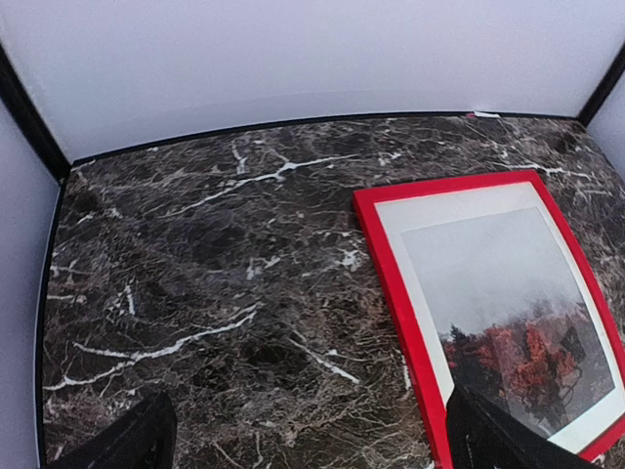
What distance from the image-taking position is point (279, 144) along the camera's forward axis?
0.485 meters

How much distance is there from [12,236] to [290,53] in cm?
47.2

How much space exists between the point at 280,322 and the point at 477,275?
0.243m

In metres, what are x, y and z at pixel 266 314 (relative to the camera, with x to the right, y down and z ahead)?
(-0.041, 0.084, 0.354)

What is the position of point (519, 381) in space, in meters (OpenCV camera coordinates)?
(0.246, 0.167, 0.304)

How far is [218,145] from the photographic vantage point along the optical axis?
48.1 centimetres

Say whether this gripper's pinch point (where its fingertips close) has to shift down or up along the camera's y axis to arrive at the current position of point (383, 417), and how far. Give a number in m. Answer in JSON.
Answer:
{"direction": "down", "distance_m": 0.130}

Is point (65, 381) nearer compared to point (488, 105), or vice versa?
point (65, 381)

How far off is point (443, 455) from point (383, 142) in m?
0.435

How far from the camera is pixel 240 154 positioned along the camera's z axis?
47.2 cm

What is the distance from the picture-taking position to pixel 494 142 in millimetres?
522

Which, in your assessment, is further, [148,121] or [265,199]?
[148,121]

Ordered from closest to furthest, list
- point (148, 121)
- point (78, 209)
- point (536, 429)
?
point (536, 429), point (78, 209), point (148, 121)

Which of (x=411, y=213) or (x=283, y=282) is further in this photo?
(x=411, y=213)

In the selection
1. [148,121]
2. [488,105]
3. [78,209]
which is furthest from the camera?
[488,105]

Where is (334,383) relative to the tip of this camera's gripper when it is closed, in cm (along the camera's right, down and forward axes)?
(2.9, 9.6, 22.6)

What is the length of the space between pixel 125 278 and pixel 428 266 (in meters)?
0.364

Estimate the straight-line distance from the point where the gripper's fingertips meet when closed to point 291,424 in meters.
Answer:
0.242

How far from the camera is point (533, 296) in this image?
0.358 metres

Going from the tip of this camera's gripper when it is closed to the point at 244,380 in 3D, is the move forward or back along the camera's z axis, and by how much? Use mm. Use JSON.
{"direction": "forward", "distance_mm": 223}

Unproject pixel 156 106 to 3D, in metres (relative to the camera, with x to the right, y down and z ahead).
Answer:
(-0.224, -0.197, 0.451)

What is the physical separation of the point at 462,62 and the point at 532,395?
0.519 metres

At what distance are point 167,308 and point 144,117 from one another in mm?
304

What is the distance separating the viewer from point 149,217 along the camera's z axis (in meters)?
0.411

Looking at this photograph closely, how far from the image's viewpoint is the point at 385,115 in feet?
1.753

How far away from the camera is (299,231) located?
1.343 feet

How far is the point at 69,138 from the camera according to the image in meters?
0.446
